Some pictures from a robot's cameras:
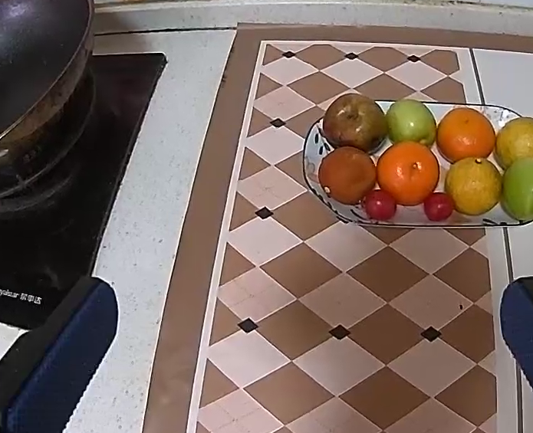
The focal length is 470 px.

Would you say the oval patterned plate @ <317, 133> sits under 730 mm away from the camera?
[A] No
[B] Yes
[B] Yes
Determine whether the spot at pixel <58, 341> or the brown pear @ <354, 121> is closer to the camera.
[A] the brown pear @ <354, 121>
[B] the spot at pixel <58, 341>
[B] the spot at pixel <58, 341>
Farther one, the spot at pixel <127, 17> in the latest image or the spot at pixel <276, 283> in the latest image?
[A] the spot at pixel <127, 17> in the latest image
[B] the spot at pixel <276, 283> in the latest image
[A] the spot at pixel <127, 17> in the latest image
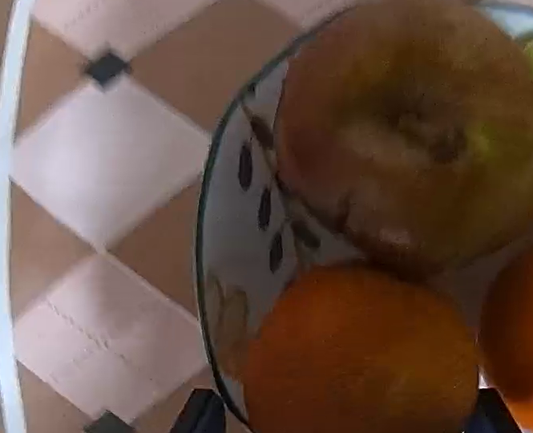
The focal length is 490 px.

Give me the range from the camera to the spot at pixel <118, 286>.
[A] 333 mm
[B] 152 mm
[B] 152 mm
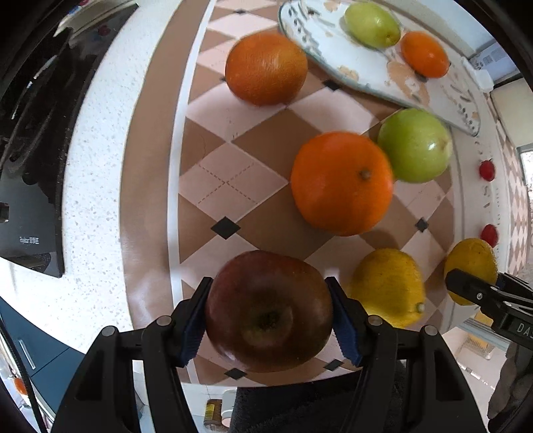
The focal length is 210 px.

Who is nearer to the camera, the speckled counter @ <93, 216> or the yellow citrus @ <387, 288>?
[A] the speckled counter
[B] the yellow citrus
[B] the yellow citrus
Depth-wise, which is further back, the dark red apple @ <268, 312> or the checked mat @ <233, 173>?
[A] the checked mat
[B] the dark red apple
[A] the checked mat
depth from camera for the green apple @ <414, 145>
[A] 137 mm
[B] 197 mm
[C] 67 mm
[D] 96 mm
[D] 96 mm
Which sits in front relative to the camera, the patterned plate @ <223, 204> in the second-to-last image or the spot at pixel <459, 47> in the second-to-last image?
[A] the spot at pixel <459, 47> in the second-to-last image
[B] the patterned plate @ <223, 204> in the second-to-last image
[A] the spot at pixel <459, 47> in the second-to-last image
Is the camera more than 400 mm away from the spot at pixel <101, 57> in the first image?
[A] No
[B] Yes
[B] Yes
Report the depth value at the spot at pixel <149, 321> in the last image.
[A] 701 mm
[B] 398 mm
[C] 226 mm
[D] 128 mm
[D] 128 mm
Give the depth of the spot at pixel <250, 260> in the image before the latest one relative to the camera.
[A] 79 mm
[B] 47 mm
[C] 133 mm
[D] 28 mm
[C] 133 mm
